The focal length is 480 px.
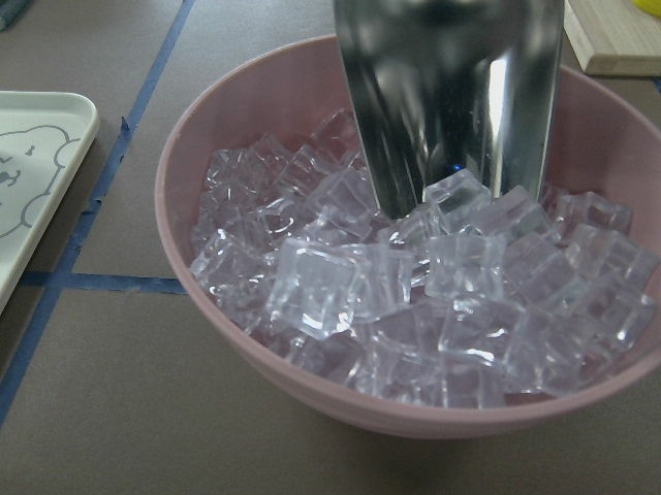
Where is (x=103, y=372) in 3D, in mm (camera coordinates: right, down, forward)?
(-111, 60, 235)

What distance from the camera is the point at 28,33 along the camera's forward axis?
41.7 cm

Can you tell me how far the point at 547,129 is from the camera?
8.36 inches

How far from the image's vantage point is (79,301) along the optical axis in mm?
259

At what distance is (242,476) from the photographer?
0.680ft

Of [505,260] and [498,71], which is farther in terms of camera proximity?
[498,71]

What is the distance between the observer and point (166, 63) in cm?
39.0

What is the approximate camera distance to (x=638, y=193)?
204 mm

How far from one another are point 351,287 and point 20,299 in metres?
0.195

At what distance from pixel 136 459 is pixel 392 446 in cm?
11.3

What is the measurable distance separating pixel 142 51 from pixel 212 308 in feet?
1.087

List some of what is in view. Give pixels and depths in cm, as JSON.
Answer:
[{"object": "round pink bowl", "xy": [171, 205], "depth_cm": 18.0}]

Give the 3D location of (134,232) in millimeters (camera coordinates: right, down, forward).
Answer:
(-117, -11, 287)

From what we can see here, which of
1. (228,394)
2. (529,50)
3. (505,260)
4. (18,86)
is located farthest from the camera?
(18,86)

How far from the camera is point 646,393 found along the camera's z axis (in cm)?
22.8

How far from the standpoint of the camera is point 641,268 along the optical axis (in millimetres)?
178

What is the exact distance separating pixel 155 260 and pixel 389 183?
0.467 feet

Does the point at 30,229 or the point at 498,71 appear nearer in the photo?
the point at 498,71
